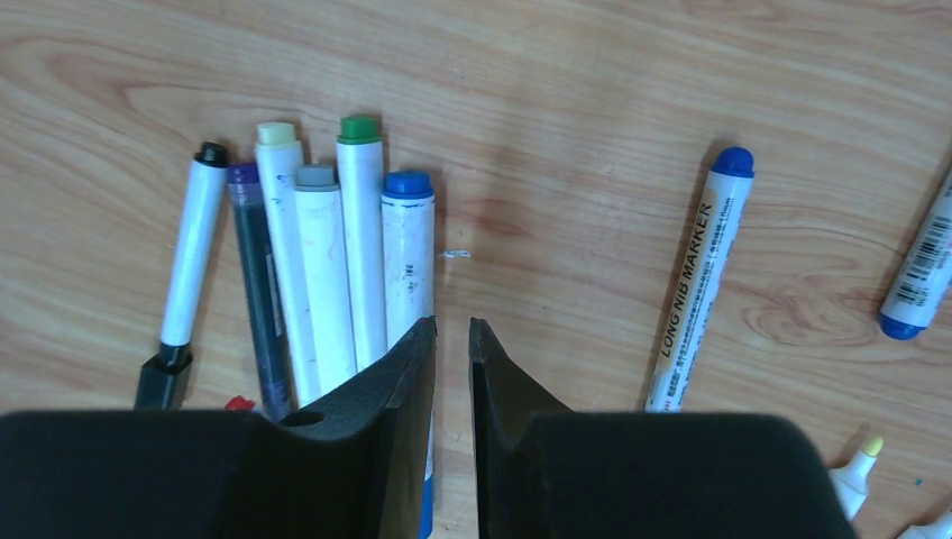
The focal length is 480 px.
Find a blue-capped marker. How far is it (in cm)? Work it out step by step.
Pixel: (729, 185)
Edge pixels: (679, 274), (717, 286)
Span in the image = √((717 − 679)² + (286 − 274)²) = 40 px
Actual span ≈ 1.1 cm
Depth = focal length × actual span / span in the image = 480 × 1.1 / 40 = 13.2 cm
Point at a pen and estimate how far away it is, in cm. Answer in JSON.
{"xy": [243, 173], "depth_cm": 14.4}
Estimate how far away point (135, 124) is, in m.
0.147
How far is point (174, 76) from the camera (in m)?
0.141
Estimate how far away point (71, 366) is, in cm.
18.2
